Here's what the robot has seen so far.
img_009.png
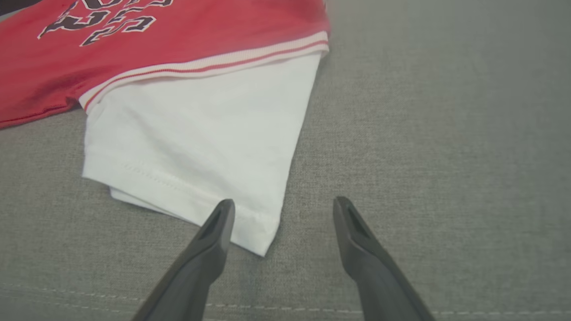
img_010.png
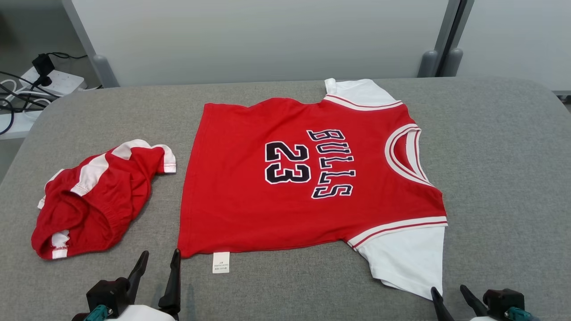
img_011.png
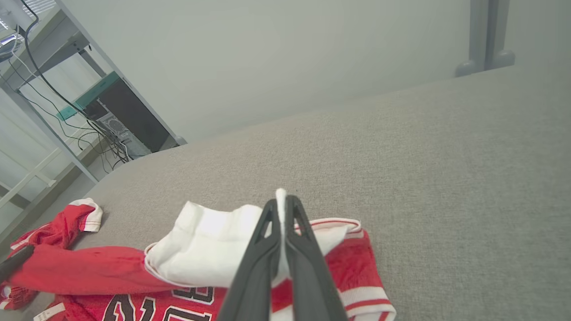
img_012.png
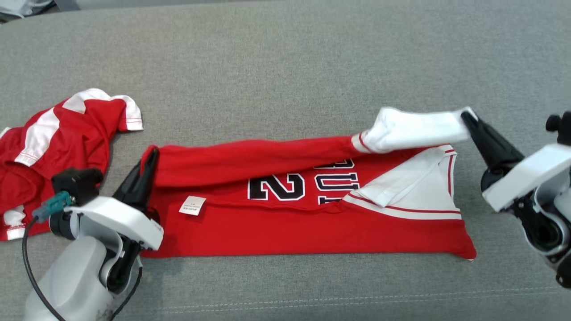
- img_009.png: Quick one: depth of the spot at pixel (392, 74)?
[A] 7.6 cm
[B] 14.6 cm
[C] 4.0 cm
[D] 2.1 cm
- [B]
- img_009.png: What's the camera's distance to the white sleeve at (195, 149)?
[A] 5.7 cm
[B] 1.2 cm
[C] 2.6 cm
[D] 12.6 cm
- [D]
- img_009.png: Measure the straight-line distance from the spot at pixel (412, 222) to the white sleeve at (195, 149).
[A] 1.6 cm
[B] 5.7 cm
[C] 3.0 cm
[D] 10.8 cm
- [D]
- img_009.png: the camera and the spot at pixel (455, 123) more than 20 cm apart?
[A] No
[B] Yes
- [A]
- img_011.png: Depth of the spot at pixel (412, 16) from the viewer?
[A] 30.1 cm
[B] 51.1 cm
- [B]
